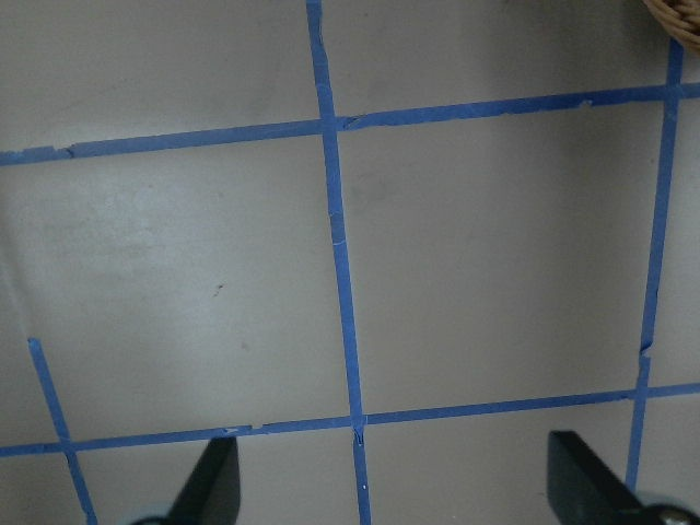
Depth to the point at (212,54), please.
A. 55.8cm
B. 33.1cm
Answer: B
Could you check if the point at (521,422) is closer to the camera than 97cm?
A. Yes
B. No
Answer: A
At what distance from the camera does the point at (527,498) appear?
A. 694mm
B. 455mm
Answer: B
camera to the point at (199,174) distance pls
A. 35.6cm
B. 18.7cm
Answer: A
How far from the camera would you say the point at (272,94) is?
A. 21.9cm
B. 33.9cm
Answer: B
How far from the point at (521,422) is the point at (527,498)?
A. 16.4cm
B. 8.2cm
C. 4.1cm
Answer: B
